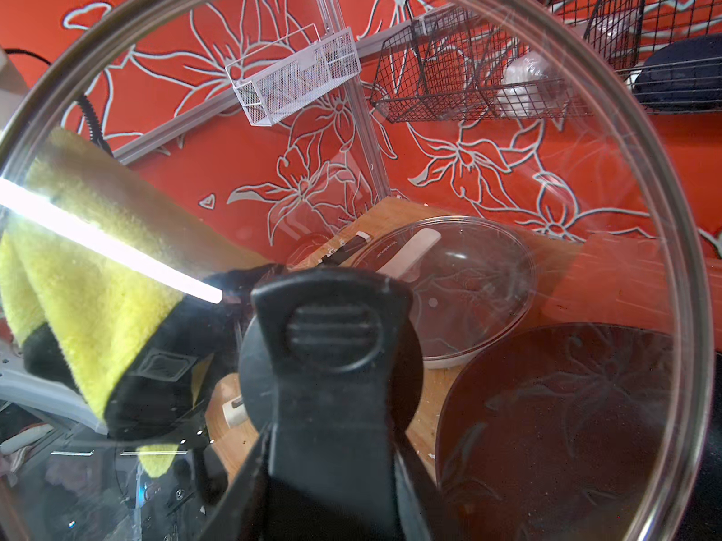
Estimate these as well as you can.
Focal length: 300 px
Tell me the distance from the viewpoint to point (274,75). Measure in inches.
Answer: That's 22.4 in.
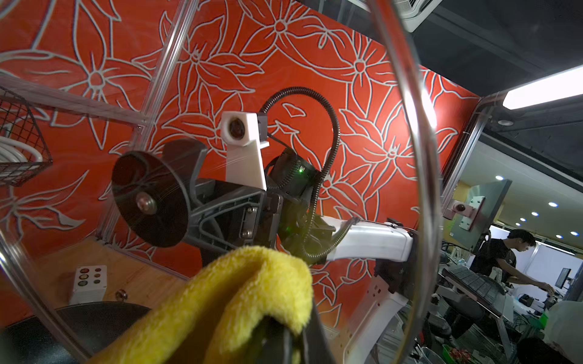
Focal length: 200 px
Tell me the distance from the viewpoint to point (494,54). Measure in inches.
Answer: That's 88.1 in.
